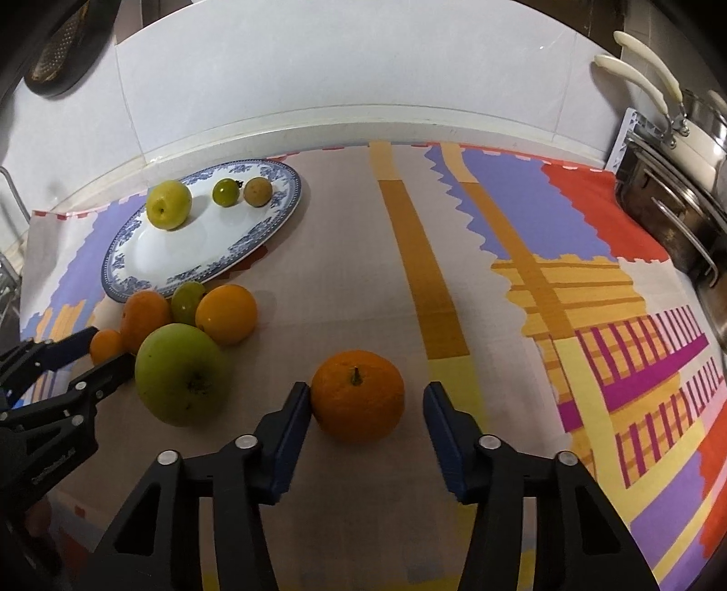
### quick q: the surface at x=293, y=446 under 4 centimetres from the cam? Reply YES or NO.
NO.

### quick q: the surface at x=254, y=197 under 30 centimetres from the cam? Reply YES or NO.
YES.

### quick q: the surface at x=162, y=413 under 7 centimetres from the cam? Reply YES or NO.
NO.

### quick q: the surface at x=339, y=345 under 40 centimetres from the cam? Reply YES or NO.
YES.

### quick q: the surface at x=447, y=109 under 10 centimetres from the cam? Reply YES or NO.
NO.

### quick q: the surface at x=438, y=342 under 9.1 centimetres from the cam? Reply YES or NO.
NO.

